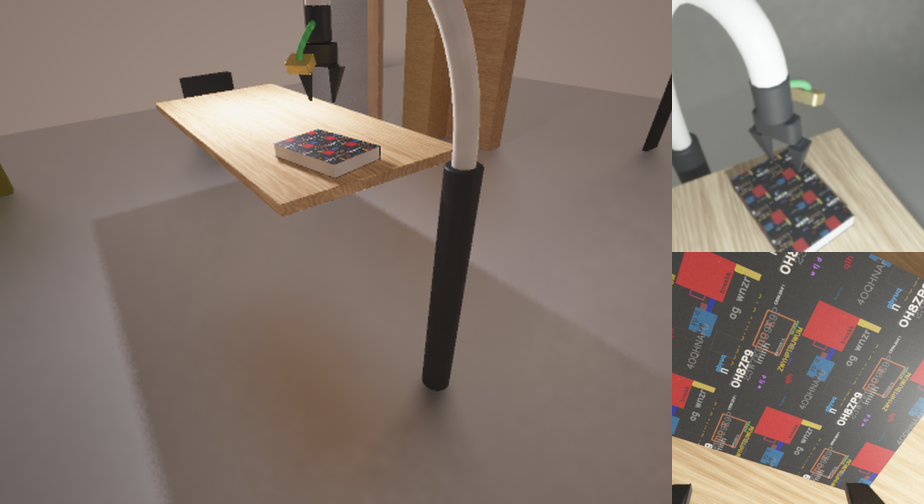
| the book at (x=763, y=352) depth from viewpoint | 8.3 inches |
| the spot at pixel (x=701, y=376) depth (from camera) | 8.5 inches |
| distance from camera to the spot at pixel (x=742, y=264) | 7.3 inches |
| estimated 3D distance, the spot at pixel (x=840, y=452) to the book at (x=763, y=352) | 3.9 inches |
